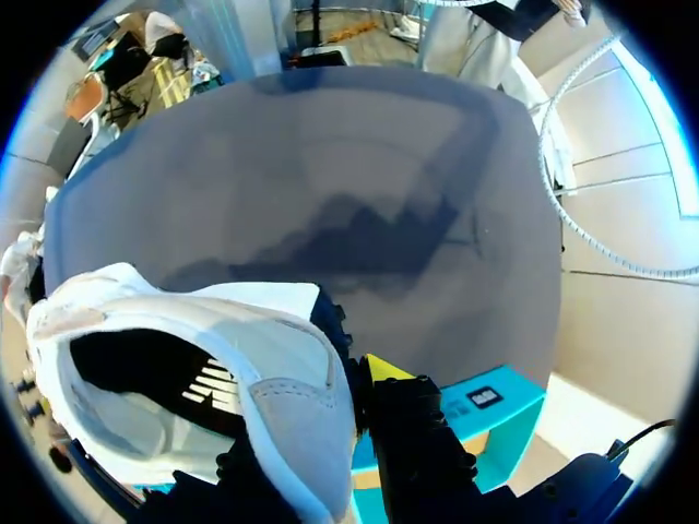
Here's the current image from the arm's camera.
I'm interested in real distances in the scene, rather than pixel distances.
What's the spatial distance between the spot at pixel (471, 168) and the spot at pixel (509, 199)? Reply in plain English. -> distance from the spot at pixel (471, 168) to the spot at pixel (509, 199) is roughly 10.8 cm
So how far is the spot at pixel (340, 214) from the spot at pixel (390, 241)? Reply in plain English. -> Measured in 3D, the distance from the spot at pixel (340, 214) to the spot at pixel (390, 241) is 8.7 cm.
At what distance from the camera does the spot at pixel (509, 199) appear? Reply in plain English. -> The spot at pixel (509, 199) has a depth from the camera of 36.8 cm.
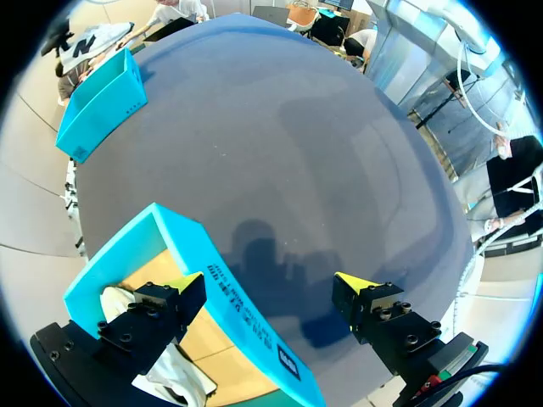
What's the spatial distance between the spot at pixel (159, 235) and the spot at pixel (411, 157)? Reply in plain English. -> distance from the spot at pixel (159, 235) to the spot at pixel (411, 157) is roughly 56.7 cm
So how far is the spot at pixel (227, 270) from the spot at pixel (165, 153)? Reply in plain English. -> Measured in 3D, the distance from the spot at pixel (227, 270) to the spot at pixel (165, 153) is 27.2 cm.
At what distance from the camera does the spot at pixel (173, 118) appear? Reply in plain English. -> The spot at pixel (173, 118) has a depth from the camera of 34.8 cm.
